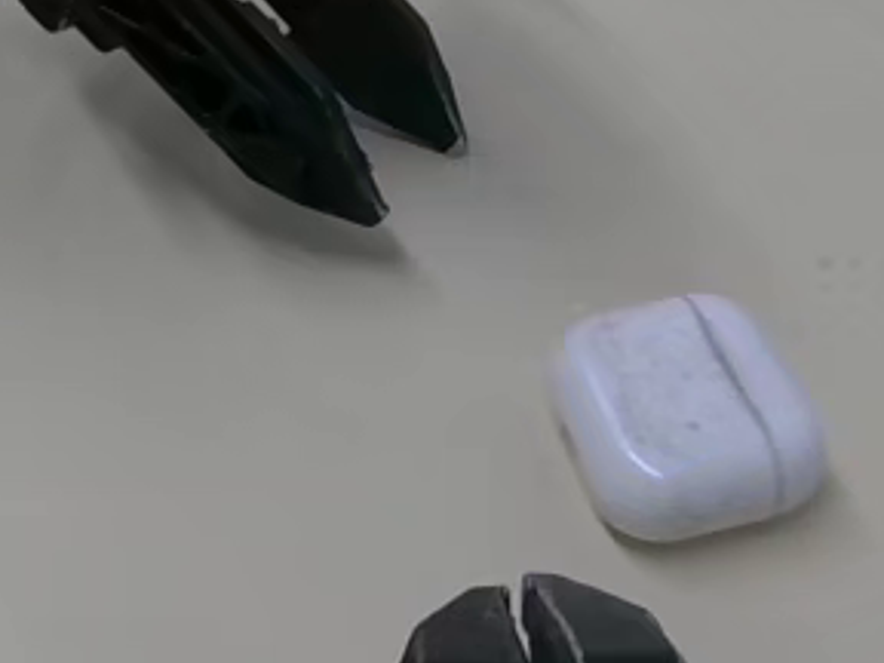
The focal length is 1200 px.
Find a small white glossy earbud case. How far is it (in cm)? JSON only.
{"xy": [695, 434], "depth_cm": 21.9}
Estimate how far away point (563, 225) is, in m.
0.275
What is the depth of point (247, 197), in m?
0.281
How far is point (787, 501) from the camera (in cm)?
21.9
